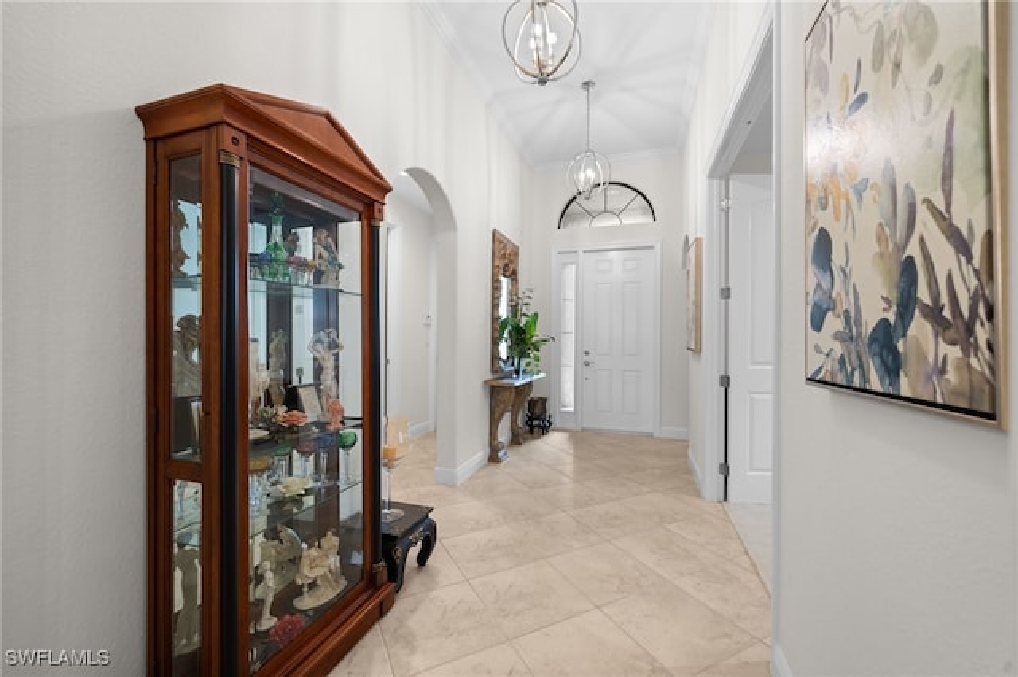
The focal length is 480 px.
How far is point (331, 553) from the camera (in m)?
1.836
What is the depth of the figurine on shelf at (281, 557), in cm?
163.4
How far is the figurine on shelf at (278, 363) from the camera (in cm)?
161.8
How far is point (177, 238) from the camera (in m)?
1.362
